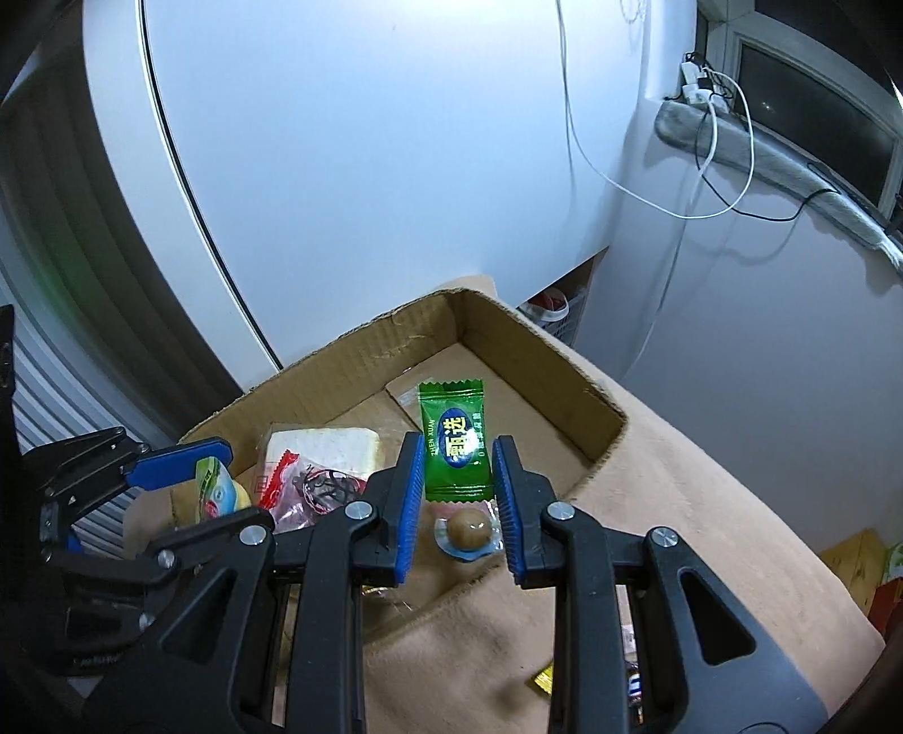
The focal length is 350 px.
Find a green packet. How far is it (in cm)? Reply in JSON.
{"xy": [456, 472], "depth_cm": 11.2}
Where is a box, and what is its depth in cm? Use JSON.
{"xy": [362, 378], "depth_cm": 25.0}
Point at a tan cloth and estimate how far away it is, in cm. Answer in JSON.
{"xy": [481, 633], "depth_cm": 15.5}
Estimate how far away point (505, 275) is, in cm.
45.2
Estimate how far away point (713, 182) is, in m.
0.381
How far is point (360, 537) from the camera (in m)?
0.069
